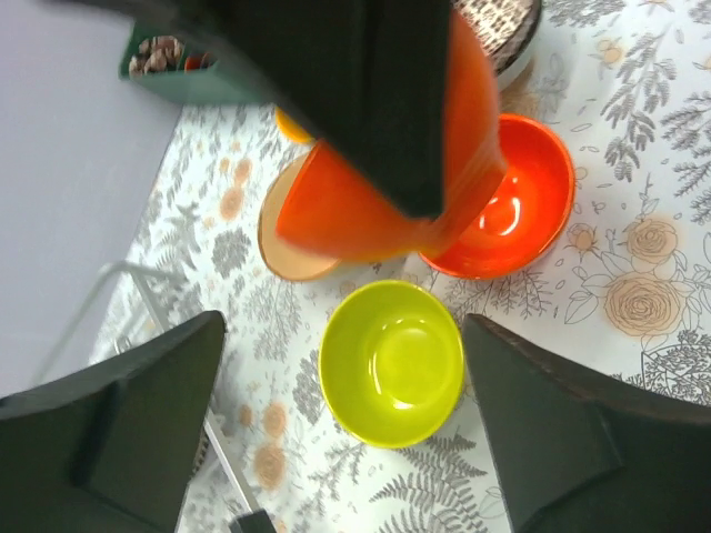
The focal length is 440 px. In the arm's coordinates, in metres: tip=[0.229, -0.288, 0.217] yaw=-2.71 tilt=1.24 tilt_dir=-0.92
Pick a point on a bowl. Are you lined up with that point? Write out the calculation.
Bowl: at (391, 358)
Spot straight below the gripper: (498, 365)
Gap right in the image ≈ -0.080 m
Gap up in the image ≈ 0.008 m
Image right, in the arm's axes = (cos(yaw), sin(yaw)) = (cos(-2.71), sin(-2.71)) = (-0.908, -0.418)
Image up, in the arm's axes = (-sin(yaw), cos(yaw)) = (0.418, -0.908)
Move = gap right × image right + gap up × image up = -0.080 × (-0.908, -0.418) + 0.008 × (0.418, -0.908) = (0.076, 0.026) m
Target = tip + move = (0.229, -0.288) + (0.076, 0.026) = (0.305, -0.262) m
Length of the move = √(0.076² + 0.026²) = 0.080 m
Lined up (within 0.02 m)? 0.080 ≥ 0.02, so no
